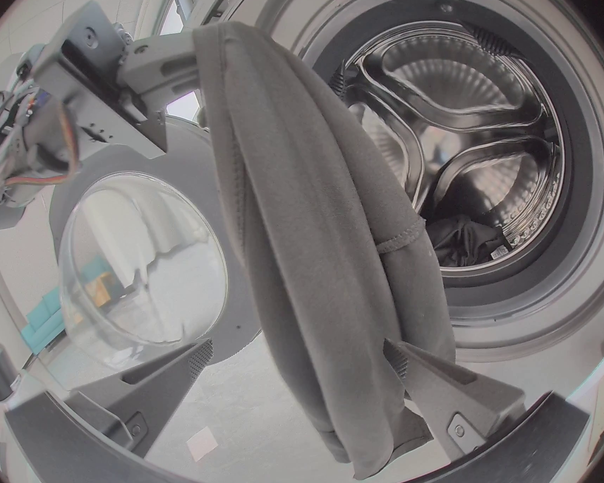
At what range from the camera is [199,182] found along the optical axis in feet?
0.67

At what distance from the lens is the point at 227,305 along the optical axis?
0.26 meters

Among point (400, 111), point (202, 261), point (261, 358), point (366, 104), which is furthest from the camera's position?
point (261, 358)

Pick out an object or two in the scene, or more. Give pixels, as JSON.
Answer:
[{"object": "garment", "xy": [321, 260]}]

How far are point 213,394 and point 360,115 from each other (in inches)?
35.72

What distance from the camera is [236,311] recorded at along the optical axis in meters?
0.26

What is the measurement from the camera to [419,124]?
0.982 feet

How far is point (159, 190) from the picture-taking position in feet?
0.64

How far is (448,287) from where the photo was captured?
20.0 cm

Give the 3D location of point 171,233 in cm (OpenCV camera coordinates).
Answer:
(-17.1, -1.1, 20.8)

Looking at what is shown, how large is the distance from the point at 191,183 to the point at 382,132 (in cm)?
40.1

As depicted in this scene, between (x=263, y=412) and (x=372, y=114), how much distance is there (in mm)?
797

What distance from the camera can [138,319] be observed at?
23.3 centimetres

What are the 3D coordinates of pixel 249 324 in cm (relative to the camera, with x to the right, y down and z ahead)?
(-8.6, 13.7, 27.7)

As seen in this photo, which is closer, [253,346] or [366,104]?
[366,104]

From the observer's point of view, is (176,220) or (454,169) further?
(454,169)

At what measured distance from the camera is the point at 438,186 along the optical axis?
34.0cm

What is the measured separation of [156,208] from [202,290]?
0.428 feet
